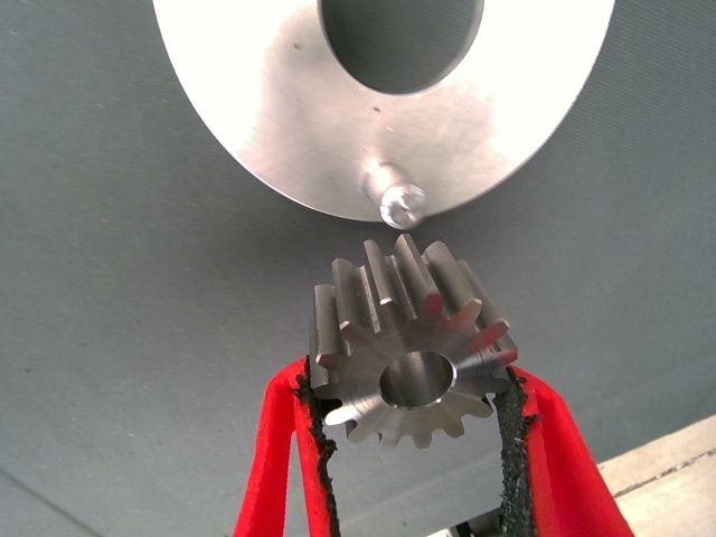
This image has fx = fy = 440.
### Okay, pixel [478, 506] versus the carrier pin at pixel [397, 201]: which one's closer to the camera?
carrier pin at pixel [397, 201]

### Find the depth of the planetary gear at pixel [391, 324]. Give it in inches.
3.1

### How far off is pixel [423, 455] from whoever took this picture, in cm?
23.9

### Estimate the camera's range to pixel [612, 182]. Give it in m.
0.180

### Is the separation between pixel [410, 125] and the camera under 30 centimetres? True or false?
true

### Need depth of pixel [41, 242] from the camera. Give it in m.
0.142

